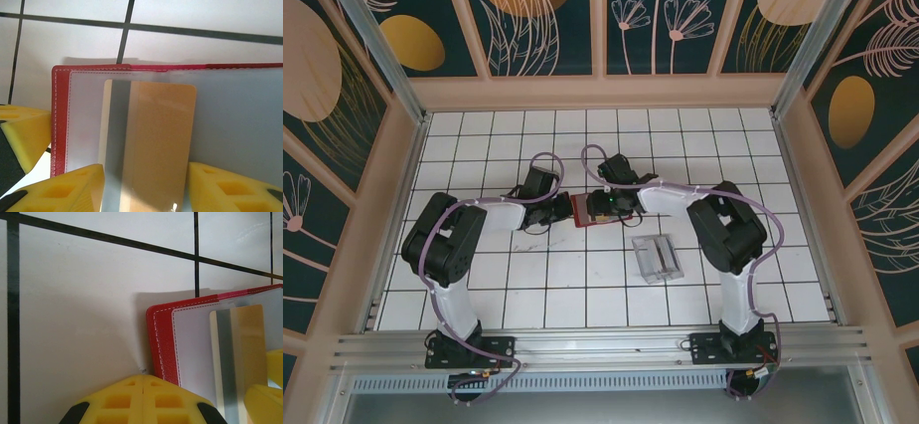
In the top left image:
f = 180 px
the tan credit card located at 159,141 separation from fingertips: 1.8 cm
